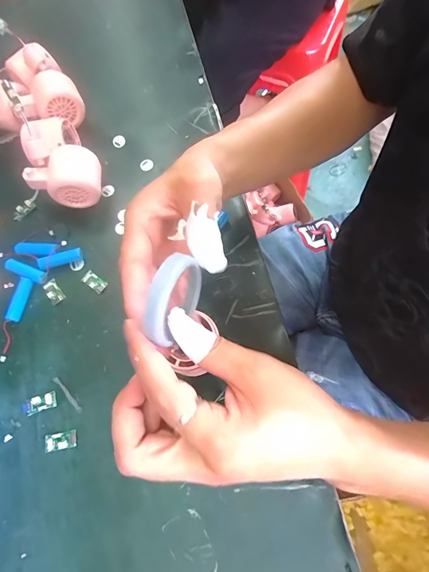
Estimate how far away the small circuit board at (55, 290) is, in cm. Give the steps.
Opposite edges: (46, 282), (60, 302)
True size ≈ 2.8 cm
Size in the image = √((60 - 46)² + (302 - 282)²) = 24 px
Focal length ≈ 330 px
Distance from the camera = focal length × true size / size in the image = 330 × 2.8 / 24 = 38.5 cm
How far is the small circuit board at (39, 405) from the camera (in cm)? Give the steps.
Opposite edges: (23, 409), (56, 398)
True size ≈ 3.6 cm
Size in the image = √((56 - 23)² + (409 - 398)²) = 35 px
Distance from the camera = focal length × true size / size in the image = 330 × 3.6 / 35 = 33.9 cm
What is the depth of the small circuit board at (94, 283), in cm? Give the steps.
Opposite edges: (84, 274), (104, 290)
True size ≈ 2.9 cm
Size in the image = √((104 - 84)² + (290 - 274)²) = 26 px
Distance from the camera = focal length × true size / size in the image = 330 × 2.9 / 26 = 36.8 cm
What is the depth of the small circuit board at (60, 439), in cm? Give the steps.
Opposite edges: (44, 444), (76, 438)
True size ≈ 3.2 cm
Size in the image = √((76 - 44)² + (444 - 438)²) = 33 px
Distance from the camera = focal length × true size / size in the image = 330 × 3.2 / 33 = 32.0 cm
